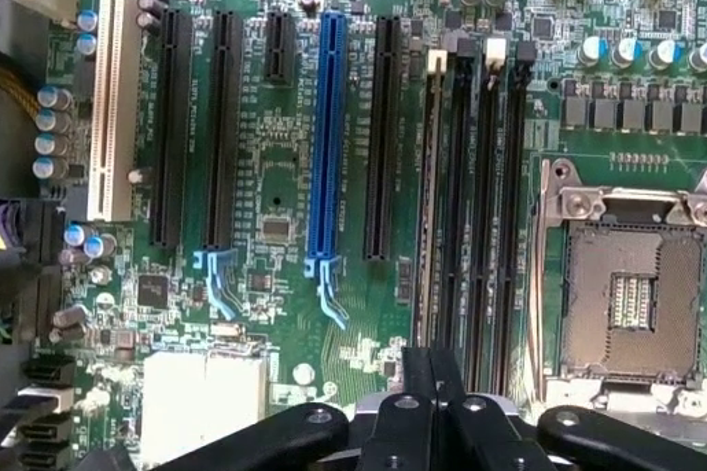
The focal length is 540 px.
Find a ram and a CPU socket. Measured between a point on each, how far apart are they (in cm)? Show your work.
Ram: pixel (430, 205), depth ≈ 20.3 cm
CPU socket: pixel (632, 289), depth ≈ 20.0 cm
Offset in the image plane ≈ 8.1 cm
Depth offset = 20.3 - 20.0 = 0.3 cm
Total distance = √(offset in the image plane² + depth offset²) = √(8.1² + 0.3²) = 8.1 cm
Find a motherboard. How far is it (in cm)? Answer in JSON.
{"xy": [276, 170], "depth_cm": 20.8}
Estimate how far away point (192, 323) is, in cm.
21.0
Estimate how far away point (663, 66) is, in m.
0.198
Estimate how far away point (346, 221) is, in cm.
20.7
